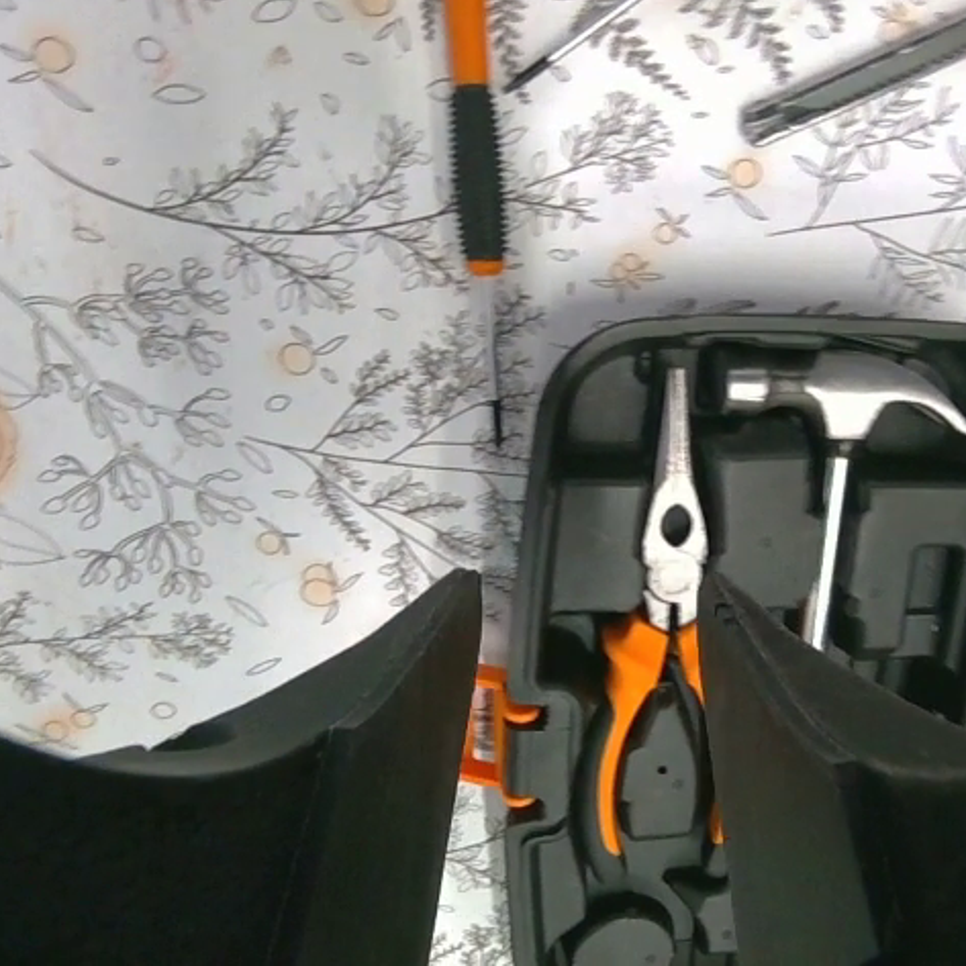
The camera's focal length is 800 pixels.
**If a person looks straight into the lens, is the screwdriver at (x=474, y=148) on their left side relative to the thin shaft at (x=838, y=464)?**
no

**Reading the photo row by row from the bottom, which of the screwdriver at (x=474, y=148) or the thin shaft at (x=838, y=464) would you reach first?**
the thin shaft

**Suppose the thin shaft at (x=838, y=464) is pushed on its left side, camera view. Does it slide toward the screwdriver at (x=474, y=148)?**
no

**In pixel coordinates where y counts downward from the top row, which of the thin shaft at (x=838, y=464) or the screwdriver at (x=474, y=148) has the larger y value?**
the thin shaft

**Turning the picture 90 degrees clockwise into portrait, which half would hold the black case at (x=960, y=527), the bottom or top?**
bottom

